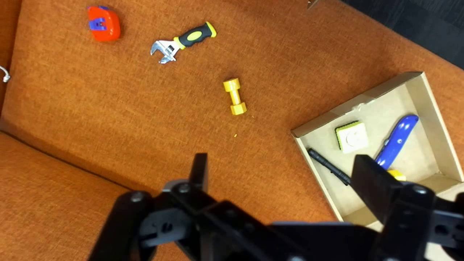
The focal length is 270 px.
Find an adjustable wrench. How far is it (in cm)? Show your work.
Position in the image: (203, 32)
Endpoints: (161, 52), (215, 31)
Span in pixels = √((215 - 161)² + (52 - 31)²) = 58 px
Real span ≈ 11.3 cm
Depth = focal length × real span / span in pixels = 270 × 11.3 / 58 = 52.6 cm
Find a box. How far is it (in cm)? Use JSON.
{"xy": [426, 162], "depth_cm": 55.5}
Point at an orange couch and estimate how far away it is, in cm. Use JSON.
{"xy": [116, 114], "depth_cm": 57.0}
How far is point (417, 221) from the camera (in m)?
0.089
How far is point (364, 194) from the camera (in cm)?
14.6
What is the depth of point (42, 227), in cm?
46.5
